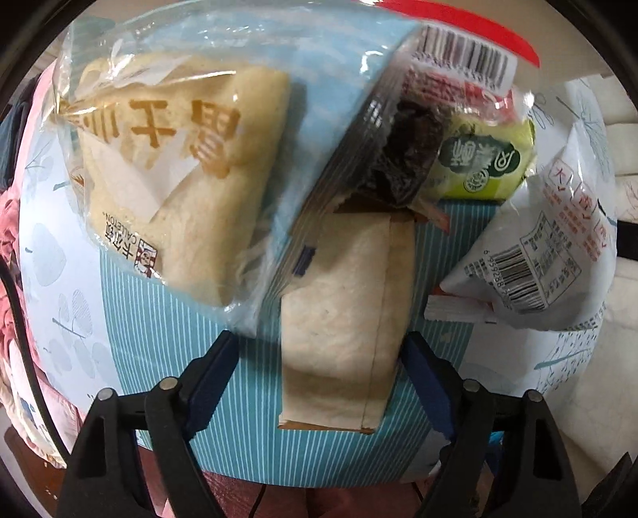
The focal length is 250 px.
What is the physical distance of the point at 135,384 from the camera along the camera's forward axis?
0.116m

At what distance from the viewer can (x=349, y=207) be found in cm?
8.2

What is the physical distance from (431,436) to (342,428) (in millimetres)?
71

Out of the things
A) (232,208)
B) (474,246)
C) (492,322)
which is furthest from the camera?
(492,322)

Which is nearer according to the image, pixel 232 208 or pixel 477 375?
pixel 232 208

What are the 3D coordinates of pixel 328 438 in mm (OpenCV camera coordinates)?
(6, 99, 120)

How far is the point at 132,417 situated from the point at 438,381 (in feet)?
0.327

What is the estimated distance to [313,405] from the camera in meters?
0.105

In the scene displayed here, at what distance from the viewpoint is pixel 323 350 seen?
98 mm

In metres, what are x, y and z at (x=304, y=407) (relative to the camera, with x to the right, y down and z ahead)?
(-0.006, 0.067, 0.106)

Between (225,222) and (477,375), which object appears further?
(477,375)

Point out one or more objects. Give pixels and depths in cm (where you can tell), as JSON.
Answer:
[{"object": "red-topped dark snack bag", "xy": [415, 159], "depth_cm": 6.8}, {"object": "white crumpled bag", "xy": [550, 247]}, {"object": "green packet", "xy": [483, 163], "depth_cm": 7.1}, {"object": "tan paper snack pack", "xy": [343, 319], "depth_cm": 9.5}]

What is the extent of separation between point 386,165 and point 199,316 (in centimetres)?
10.2

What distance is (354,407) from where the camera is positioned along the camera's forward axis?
0.337 feet

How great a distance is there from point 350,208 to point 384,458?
15.7 cm

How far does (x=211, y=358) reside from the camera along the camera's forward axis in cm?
8.2

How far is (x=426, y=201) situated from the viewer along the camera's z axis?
7.9 centimetres

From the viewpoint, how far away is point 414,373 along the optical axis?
0.086 metres
